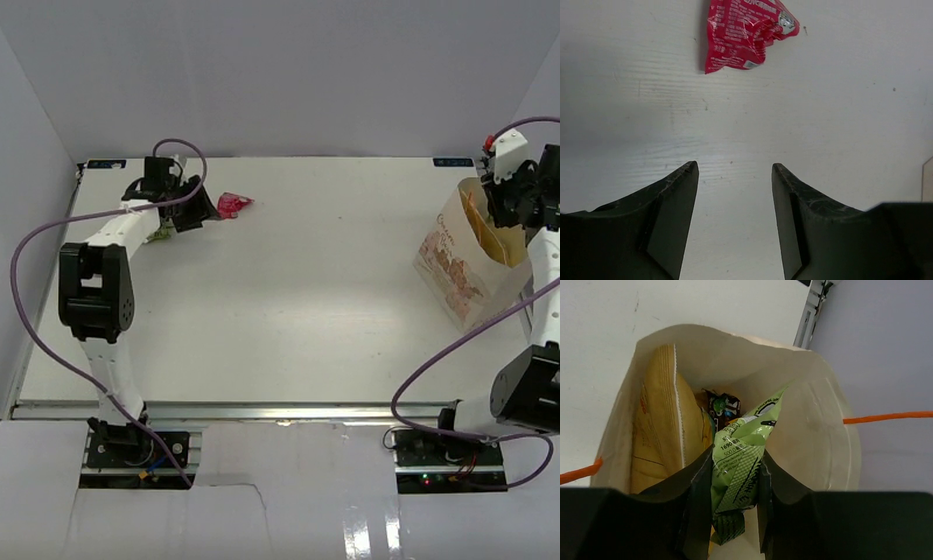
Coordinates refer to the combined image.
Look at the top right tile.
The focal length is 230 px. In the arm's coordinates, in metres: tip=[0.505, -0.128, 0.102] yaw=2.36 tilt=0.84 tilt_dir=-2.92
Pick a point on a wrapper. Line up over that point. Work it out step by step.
Wrapper: at (743, 31)
Where the gripper would land: (694, 145)
Error right in the image ~ 0.036 m
Error up in the image ~ 0.097 m
Image right, in the arm's axes = (cos(yaw), sin(yaw)) = (cos(2.36), sin(2.36)) = (-0.710, 0.704)
Image up, in the arm's axes = (-sin(yaw), cos(yaw)) = (-0.704, -0.710)
Move = error right * image right + error up * image up = 0.036 * (-0.710, 0.704) + 0.097 * (-0.704, -0.710) = (-0.094, -0.044) m
New position = tip + move = (0.505, -0.128) + (-0.094, -0.044) = (0.411, -0.172) m
Length of the move = sqrt((-0.094)**2 + (-0.044)**2) = 0.104 m
Already lined up (within 0.02 m)? 0.104 >= 0.02, so no
